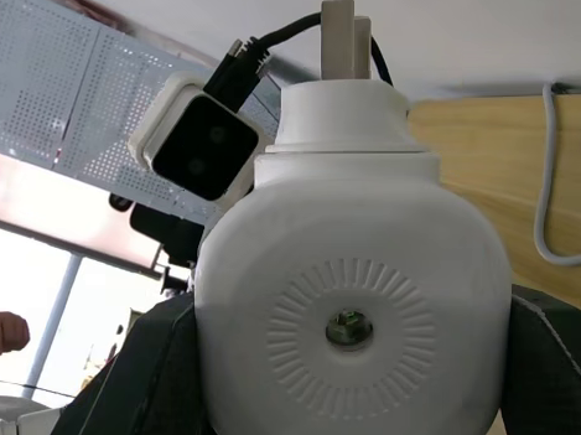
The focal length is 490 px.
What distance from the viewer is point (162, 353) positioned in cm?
7.2

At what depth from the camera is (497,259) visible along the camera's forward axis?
0.082 metres

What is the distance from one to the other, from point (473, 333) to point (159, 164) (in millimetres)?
183

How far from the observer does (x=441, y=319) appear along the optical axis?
0.269ft

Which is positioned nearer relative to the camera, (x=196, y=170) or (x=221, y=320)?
(x=221, y=320)

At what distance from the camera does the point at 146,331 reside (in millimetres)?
79

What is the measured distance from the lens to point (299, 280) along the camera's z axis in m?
0.082

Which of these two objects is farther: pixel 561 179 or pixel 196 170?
pixel 561 179

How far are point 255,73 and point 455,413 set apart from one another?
19.5 centimetres

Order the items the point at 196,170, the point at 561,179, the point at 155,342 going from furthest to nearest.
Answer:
the point at 561,179 → the point at 196,170 → the point at 155,342

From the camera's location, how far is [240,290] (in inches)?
3.27

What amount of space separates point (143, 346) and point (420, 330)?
0.152ft

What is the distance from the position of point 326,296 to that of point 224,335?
0.063 ft

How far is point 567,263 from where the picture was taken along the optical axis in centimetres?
35.2

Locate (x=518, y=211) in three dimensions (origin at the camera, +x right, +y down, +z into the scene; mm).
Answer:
(205, -5, 428)

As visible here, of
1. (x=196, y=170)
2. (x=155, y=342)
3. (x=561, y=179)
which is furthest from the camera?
(x=561, y=179)

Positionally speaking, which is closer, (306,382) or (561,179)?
(306,382)

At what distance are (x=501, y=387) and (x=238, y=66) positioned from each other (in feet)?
0.634

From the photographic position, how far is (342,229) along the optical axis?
8.1 cm

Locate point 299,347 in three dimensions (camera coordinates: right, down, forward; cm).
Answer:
(0.2, 2.3, 8.5)

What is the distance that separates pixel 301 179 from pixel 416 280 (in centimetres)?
2.7

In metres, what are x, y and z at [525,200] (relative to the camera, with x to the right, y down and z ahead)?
(0.210, -0.015, 0.424)

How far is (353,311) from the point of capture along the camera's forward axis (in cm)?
8.5
